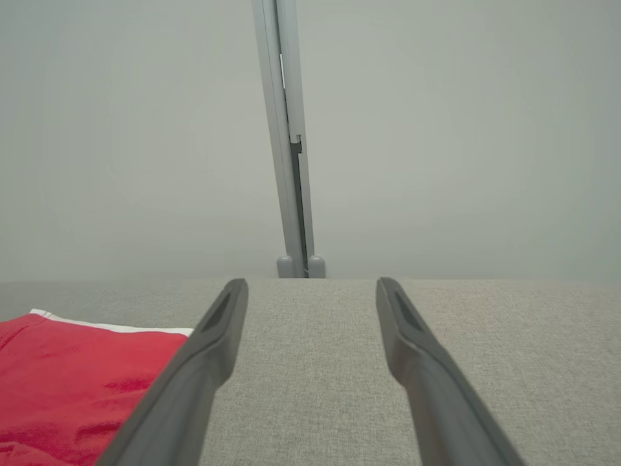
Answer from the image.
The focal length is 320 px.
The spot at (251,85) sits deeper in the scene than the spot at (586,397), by 39.5 centimetres.
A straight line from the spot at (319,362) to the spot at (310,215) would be 46.1 centimetres long.
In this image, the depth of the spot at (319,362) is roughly 26.0 centimetres.
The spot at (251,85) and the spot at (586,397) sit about 63.3 centimetres from each other.
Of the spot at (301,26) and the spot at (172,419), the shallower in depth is the spot at (172,419).
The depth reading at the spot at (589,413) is 20.2 centimetres.
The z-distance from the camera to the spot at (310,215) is 69.7 centimetres.
